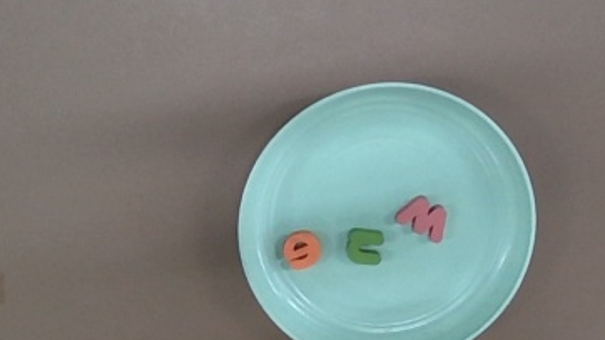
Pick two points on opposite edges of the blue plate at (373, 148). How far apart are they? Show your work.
True span: about 19.8 cm
Edges: (239, 226), (535, 226)
Span in pixels = 535 - 239 = 296 px
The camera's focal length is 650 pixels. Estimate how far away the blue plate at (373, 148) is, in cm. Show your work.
Depth = focal length * true span / span in pixels = 650 * 19.8 / 296 = 43.5 cm
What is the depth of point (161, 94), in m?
0.43
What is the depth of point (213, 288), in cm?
46.3
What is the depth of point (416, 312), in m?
0.47
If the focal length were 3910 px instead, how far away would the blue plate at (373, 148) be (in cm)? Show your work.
Depth = focal length * true span / span in pixels = 3910 * 19.8 / 296 = 261.5 cm
